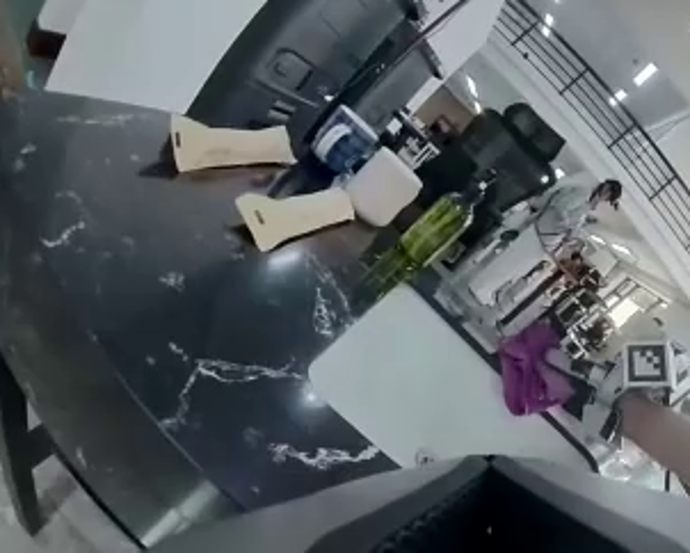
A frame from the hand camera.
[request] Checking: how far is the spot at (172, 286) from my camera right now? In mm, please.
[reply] 209 mm.
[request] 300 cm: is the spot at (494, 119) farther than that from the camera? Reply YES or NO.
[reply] NO.
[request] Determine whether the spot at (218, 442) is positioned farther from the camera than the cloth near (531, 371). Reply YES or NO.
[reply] NO.
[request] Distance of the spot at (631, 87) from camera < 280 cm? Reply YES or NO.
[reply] NO.
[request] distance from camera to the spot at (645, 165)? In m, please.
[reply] 3.928 m.
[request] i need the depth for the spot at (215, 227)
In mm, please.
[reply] 277 mm.
